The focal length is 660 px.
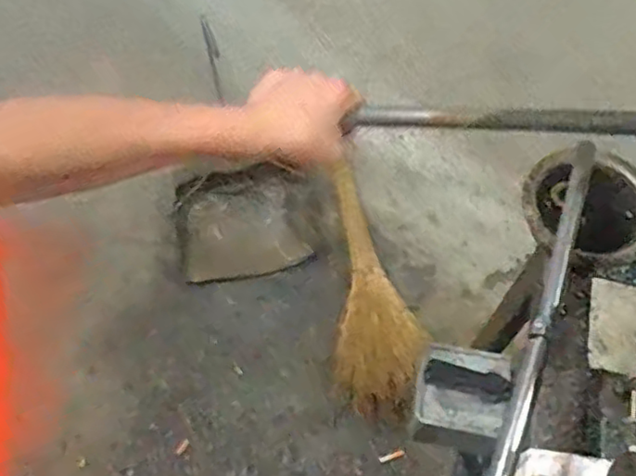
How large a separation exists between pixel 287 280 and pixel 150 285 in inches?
12.06

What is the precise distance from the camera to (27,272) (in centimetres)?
141.2

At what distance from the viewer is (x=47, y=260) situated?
1.443 metres

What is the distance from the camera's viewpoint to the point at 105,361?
1.426 metres

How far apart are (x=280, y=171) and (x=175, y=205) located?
0.886 feet

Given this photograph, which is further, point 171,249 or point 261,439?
point 171,249

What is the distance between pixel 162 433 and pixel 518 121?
3.474 feet

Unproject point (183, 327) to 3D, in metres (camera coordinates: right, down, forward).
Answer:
(-0.295, 0.195, 1.443)

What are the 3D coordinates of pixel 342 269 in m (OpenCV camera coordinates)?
(0.056, 0.073, 1.511)

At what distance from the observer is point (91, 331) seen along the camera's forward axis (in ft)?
4.700

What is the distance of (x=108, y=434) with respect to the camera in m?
1.348

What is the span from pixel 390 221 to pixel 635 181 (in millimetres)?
948

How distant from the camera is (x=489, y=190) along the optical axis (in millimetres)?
1796

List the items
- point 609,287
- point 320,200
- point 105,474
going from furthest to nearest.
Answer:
1. point 320,200
2. point 609,287
3. point 105,474

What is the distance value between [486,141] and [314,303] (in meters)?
0.623

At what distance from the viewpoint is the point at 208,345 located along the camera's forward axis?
55.72 inches

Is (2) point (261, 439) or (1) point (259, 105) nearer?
(1) point (259, 105)

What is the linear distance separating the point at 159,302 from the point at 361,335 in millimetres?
453

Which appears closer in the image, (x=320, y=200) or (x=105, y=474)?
(x=105, y=474)

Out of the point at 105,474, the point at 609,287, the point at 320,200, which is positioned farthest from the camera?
the point at 320,200

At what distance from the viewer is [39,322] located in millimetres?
1405

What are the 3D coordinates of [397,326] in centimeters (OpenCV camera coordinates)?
(16.7, 18.7, 139.4)

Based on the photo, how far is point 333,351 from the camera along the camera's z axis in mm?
1402
